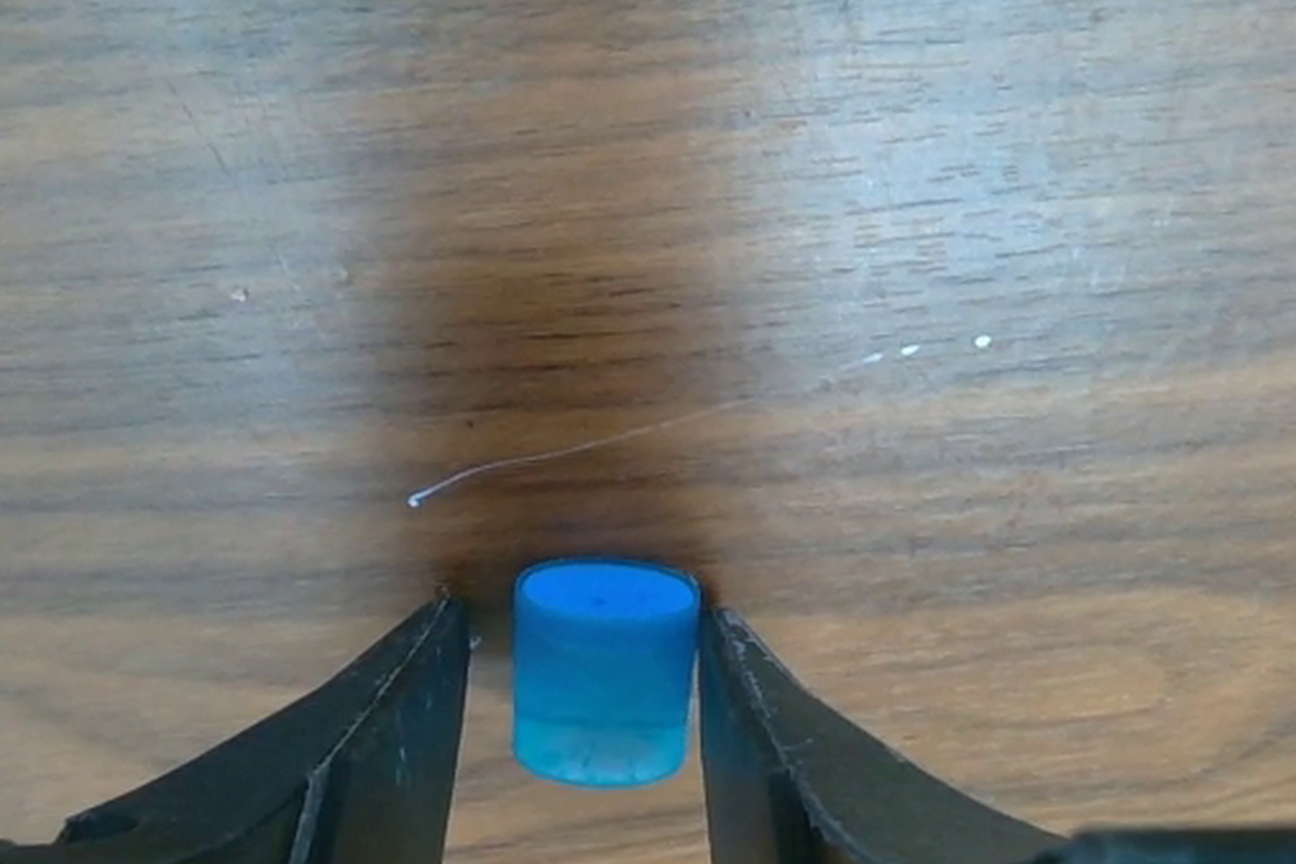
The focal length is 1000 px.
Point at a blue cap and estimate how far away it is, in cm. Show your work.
Pixel: (604, 624)
Endpoints: (599, 786), (610, 561)
Apparent size = sqrt((610 - 599)**2 + (786 - 561)**2) = 225 px
Physical size ~ 3.2 cm
Distance = focal length * physical size / apparent size = 1000 * 3.2 / 225 = 14.2 cm
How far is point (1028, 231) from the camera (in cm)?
12.5
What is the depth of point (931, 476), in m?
0.142
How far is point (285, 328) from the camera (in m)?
0.127
